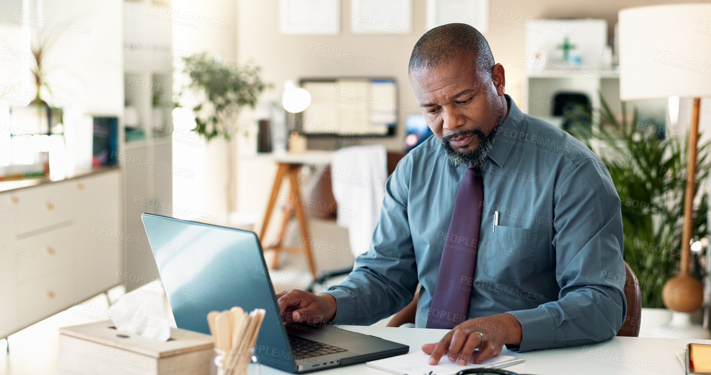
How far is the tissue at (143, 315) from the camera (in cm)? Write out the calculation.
Edges: (108, 315), (165, 315)
Actual size ≈ 8.0 cm
Apparent size = 165 − 108 = 57 px
Focal length ≈ 620 px
Depth = focal length × actual size ÷ apparent size = 620 × 8.0 ÷ 57 = 87.0 cm
